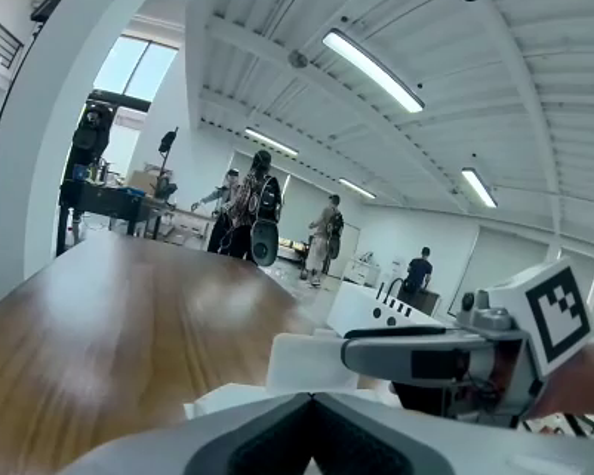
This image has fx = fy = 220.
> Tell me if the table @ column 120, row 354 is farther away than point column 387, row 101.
No.
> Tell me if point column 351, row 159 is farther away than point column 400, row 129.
Yes.
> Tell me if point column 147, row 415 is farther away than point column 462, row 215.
No.
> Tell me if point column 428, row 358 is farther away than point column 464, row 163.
No.
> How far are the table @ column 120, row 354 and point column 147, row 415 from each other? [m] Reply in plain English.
They're about 0.09 metres apart.
